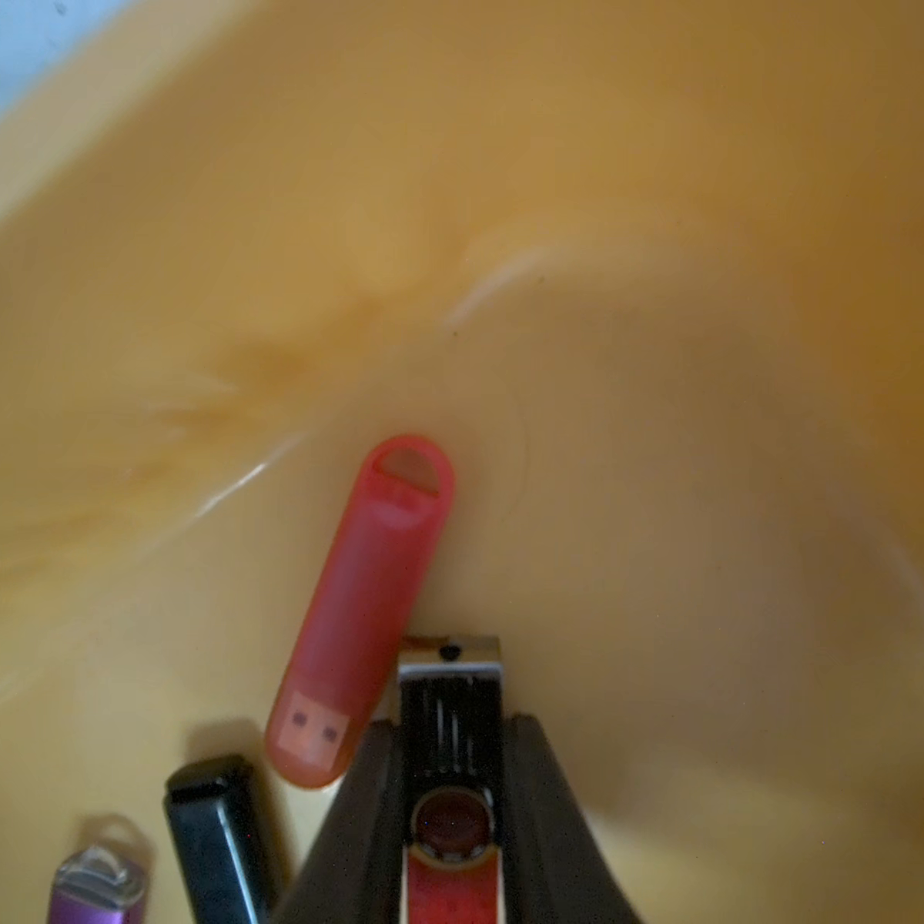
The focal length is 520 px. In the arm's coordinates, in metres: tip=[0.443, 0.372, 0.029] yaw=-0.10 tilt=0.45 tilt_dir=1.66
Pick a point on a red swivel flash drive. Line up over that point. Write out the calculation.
Red swivel flash drive: pixel (450, 721)
Spot straight below the gripper: (451, 748)
Offset right in the image: about 0.000 m
Offset up in the image: about 0.010 m
Image right, in the arm's axes = (cos(yaw), sin(yaw)) = (cos(-0.10), sin(-0.10)) = (0.995, -0.100)
Image up, in the arm's axes = (-sin(yaw), cos(yaw)) = (0.100, 0.995)
Move = offset right * image right + offset up * image up = 0.000 * (0.995, -0.100) + 0.010 * (0.100, 0.995) = (0.001, 0.010) m
Target = tip + move = (0.443, 0.372) + (0.001, 0.010) = (0.444, 0.382) m
Distance to move = sqrt(0.001^2 + 0.010^2) = 0.010 m
Already lined up (within 0.02 m)? 0.010 < 0.02, so yes
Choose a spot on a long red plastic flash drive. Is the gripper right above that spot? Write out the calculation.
Long red plastic flash drive: pixel (366, 590)
Spot straight below the gripper: (451, 748)
Offset right in the image: about -0.015 m
Offset up in the image: about 0.028 m
Image right, in the arm's axes = (cos(yaw), sin(yaw)) = (cos(-0.10), sin(-0.10)) = (0.995, -0.100)
Image up, in the arm's axes = (-sin(yaw), cos(yaw)) = (0.100, 0.995)
Move = offset right * image right + offset up * image up = -0.015 * (0.995, -0.100) + 0.028 * (0.100, 0.995) = (-0.012, 0.029) m
Target = tip + move = (0.443, 0.372) + (-0.012, 0.029) = (0.431, 0.401) m
Distance to move = sqrt((-0.012)^2 + 0.029^2) = 0.031 m
Lined up (within 0.02 m)? 0.031 >= 0.02, so no
